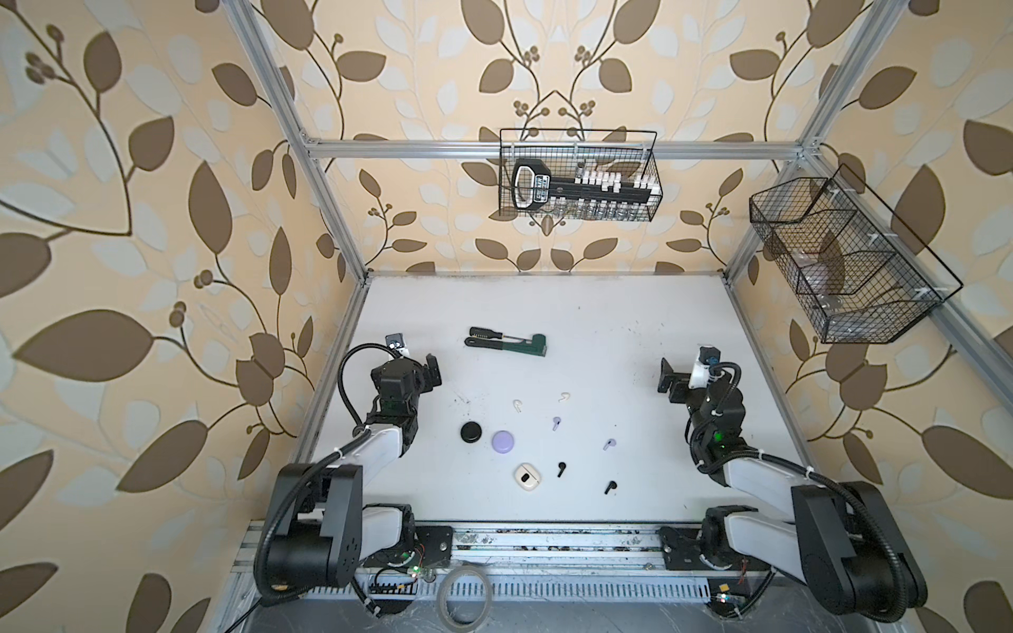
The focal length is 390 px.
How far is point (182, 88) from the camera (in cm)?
62.6
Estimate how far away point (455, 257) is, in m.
1.221
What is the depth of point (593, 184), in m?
0.838
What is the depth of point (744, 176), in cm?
99.9
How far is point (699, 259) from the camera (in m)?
1.215
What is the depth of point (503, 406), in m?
0.944
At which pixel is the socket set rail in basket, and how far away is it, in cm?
(589, 192), 84.6 cm
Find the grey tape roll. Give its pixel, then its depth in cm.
(472, 571), 69.0 cm
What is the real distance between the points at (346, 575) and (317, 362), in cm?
65.6
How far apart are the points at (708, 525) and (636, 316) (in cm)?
57.2
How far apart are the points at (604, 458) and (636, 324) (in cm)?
39.8
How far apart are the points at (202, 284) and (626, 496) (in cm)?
89.5
